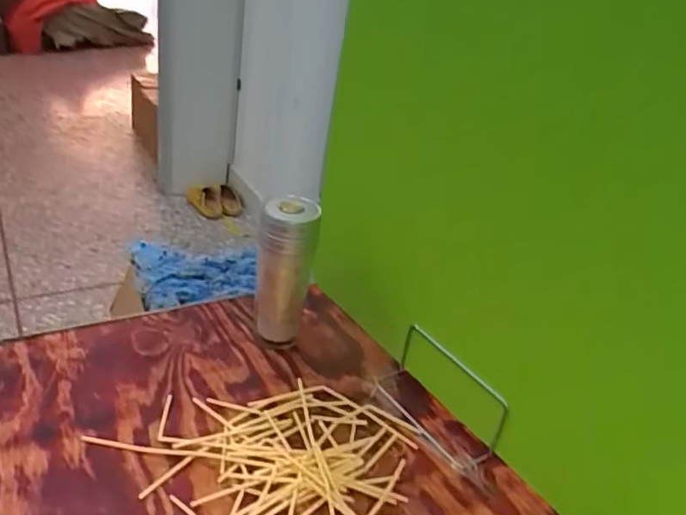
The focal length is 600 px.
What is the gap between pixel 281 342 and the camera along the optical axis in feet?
2.466

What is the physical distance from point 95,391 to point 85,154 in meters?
2.150

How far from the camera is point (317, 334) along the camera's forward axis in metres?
0.799

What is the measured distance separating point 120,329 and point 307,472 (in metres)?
0.317

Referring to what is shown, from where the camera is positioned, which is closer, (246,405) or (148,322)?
(246,405)

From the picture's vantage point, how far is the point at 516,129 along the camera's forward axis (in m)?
0.447

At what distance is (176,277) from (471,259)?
707 mm

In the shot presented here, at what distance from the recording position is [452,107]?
0.387 m

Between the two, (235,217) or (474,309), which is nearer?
(474,309)

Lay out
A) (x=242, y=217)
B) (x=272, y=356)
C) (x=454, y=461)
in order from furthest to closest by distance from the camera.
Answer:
1. (x=242, y=217)
2. (x=272, y=356)
3. (x=454, y=461)

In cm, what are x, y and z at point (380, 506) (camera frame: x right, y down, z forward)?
(3.6, 23.6, 56.7)

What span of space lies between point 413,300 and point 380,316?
0.056 m

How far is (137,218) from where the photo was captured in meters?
2.219

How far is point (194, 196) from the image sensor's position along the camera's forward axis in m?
2.263

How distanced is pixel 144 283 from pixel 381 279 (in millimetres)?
642

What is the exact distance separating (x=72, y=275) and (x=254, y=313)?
129.6 centimetres

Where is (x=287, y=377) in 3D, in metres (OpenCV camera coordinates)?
(-0.066, 0.141, 0.699)

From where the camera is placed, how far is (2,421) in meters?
0.584

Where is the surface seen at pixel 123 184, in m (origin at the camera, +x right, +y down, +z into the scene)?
(-0.883, -0.293, 2.342)

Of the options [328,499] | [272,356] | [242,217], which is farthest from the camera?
[242,217]

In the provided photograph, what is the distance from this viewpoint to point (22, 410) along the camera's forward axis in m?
0.600

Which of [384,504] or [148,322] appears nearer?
[384,504]

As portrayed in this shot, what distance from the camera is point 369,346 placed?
776 millimetres
